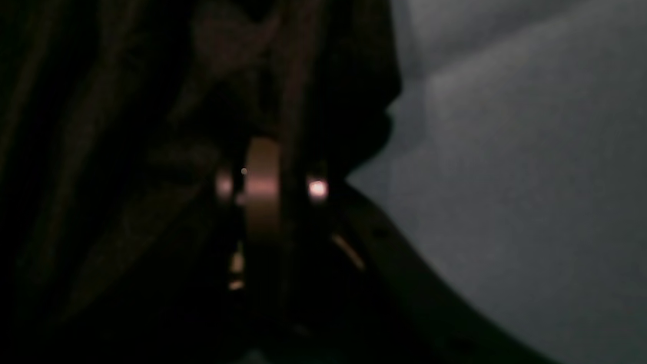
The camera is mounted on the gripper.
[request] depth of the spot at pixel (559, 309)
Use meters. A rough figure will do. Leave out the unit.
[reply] 0.10
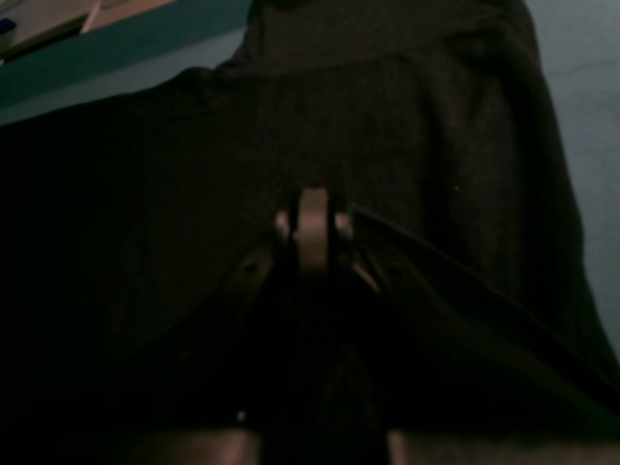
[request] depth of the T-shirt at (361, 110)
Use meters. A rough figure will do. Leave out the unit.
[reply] 0.25
